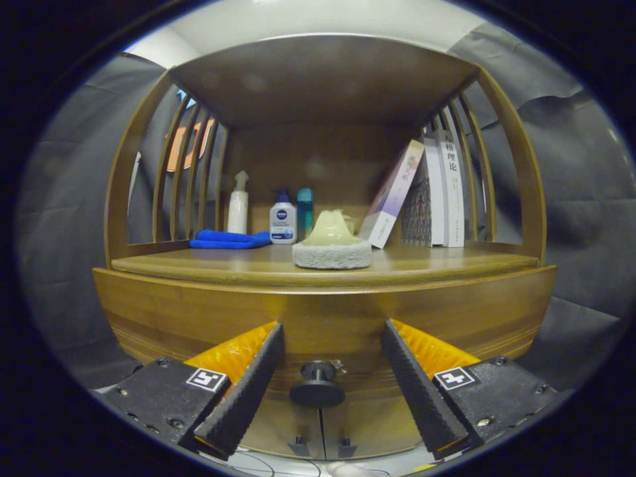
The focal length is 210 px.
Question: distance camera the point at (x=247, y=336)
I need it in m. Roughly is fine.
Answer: 0.12

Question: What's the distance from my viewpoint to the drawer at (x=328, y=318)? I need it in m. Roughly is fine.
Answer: 0.15

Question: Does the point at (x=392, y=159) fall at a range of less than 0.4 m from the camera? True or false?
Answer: false

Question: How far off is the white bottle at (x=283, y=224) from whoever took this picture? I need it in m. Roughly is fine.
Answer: 0.47

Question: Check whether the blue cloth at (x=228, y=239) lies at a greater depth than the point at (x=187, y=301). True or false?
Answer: true

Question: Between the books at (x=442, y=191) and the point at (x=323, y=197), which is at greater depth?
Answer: point at (x=323, y=197)

